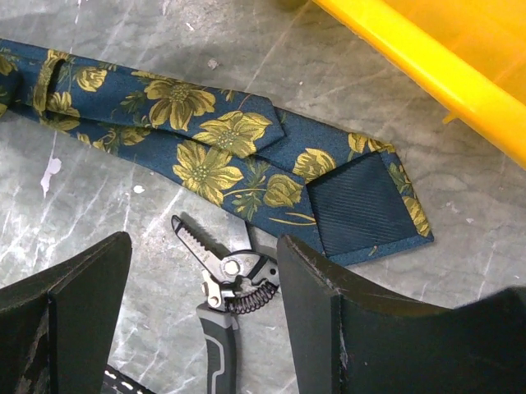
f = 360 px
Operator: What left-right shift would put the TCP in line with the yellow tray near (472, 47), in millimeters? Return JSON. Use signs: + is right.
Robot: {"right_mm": 125}
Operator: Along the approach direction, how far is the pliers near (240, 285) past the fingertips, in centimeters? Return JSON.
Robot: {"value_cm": 1.4}
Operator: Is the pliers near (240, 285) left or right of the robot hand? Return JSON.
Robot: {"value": "right"}
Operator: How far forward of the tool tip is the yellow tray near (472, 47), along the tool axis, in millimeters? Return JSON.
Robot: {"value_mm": 77}
